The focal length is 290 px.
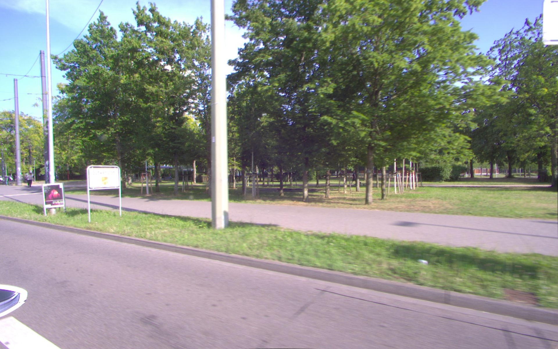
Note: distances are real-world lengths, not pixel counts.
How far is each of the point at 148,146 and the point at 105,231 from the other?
939cm

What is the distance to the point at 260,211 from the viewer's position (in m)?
10.1

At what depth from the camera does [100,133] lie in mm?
18459

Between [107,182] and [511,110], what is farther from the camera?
[511,110]

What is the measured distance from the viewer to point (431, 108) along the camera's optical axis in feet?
29.5

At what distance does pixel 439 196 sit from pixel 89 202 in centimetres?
1840

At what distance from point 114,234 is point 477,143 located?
45.2 meters

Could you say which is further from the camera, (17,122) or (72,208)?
(17,122)

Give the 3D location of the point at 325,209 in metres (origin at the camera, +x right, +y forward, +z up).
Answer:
(1.67, 10.18, -1.03)

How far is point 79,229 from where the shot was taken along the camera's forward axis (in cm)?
824

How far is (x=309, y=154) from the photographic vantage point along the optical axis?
11.8 m

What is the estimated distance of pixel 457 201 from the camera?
42.1 ft

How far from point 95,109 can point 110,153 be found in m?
3.06

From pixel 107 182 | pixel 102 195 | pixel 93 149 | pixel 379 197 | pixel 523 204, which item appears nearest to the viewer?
pixel 107 182

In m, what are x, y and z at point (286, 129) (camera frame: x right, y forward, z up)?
(0.30, 12.40, 2.11)

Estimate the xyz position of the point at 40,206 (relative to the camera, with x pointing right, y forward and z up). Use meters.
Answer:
(-10.85, 12.96, -1.18)

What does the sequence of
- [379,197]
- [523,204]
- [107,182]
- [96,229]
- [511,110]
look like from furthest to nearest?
[511,110] > [379,197] > [523,204] > [107,182] > [96,229]

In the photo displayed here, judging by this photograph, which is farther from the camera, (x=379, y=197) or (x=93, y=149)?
(x=93, y=149)

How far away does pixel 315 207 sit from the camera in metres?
11.1

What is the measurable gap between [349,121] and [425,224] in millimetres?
4056

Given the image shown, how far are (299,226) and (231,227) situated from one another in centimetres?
179

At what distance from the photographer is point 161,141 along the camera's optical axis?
56.7 feet

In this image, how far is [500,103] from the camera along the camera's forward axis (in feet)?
29.7
